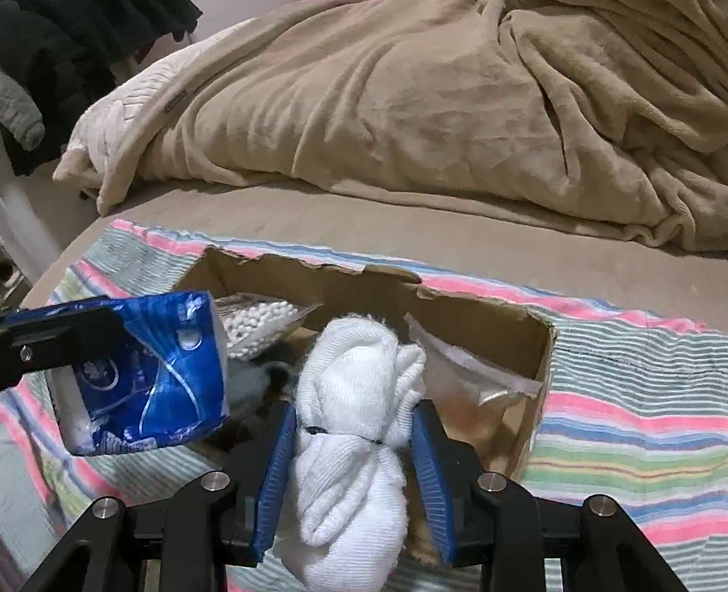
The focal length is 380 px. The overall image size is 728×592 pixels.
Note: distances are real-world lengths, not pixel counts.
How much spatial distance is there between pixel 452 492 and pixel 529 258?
0.314m

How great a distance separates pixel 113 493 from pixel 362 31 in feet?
2.135

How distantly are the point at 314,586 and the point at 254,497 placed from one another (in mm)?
43

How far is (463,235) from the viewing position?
382mm

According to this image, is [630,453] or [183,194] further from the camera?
[183,194]

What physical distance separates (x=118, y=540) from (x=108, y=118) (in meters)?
0.749

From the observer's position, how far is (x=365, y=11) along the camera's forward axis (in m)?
0.520

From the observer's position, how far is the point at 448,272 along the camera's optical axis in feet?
0.990

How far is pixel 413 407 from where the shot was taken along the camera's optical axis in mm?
114

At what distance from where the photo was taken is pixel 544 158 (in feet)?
1.074

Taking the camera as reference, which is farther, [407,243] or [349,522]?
[407,243]

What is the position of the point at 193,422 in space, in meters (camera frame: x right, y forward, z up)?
(-0.067, 0.132, -0.049)

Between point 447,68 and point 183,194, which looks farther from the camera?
point 183,194

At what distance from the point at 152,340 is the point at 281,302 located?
129 millimetres

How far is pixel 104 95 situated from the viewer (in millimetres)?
1165

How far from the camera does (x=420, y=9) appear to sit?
47.6 centimetres

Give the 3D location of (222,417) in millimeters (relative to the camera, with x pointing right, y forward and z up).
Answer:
(-57, 140, -49)

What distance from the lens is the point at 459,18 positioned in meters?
0.456

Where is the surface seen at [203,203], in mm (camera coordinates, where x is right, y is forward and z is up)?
(-250, 543, 146)

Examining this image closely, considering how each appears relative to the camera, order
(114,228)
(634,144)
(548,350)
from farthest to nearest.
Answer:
1. (114,228)
2. (634,144)
3. (548,350)

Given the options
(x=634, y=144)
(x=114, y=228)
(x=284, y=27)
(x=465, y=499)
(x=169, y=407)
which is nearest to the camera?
(x=465, y=499)

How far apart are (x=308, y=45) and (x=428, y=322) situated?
20.12 inches

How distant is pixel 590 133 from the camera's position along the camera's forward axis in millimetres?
294
